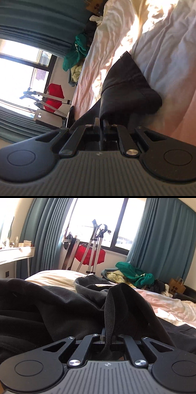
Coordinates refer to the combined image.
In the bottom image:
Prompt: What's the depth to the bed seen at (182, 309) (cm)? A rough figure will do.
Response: roughly 63 cm

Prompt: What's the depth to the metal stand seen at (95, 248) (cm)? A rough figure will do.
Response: roughly 127 cm

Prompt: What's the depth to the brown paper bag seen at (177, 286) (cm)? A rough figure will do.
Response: roughly 155 cm

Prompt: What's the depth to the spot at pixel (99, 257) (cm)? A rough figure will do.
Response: roughly 139 cm

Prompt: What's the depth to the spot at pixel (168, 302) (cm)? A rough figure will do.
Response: roughly 67 cm

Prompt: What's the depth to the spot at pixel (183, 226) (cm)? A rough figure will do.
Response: roughly 136 cm

